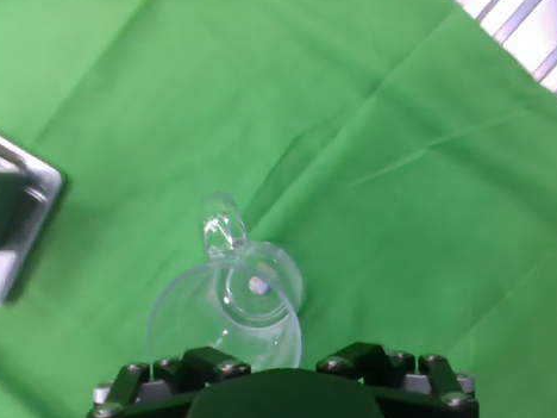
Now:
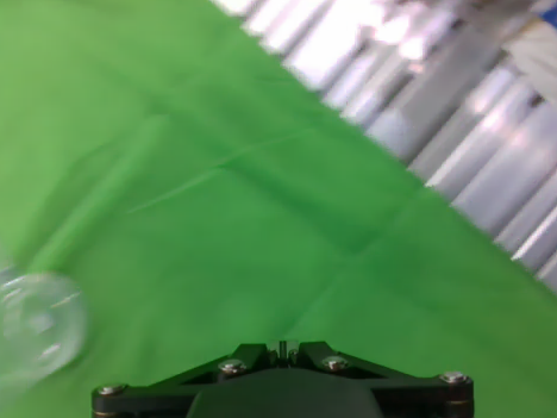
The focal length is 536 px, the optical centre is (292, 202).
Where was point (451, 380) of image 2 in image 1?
on the gripper
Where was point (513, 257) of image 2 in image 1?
out of view
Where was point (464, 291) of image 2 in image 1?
out of view
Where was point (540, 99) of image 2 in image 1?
out of view
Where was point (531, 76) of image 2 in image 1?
out of view
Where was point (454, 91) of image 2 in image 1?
out of view
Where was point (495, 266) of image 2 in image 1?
out of view
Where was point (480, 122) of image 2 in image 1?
out of view
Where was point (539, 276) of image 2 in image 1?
out of view
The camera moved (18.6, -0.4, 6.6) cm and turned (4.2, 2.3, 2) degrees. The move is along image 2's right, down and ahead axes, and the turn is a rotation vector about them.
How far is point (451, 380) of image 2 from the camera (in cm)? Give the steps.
Same point in image 1: it moves with the camera, so can't triangulate
Depth ≈ 12.3 cm
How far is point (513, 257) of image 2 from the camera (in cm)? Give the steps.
Same point in image 1: out of view, so can't triangulate
Depth ≈ 33.8 cm
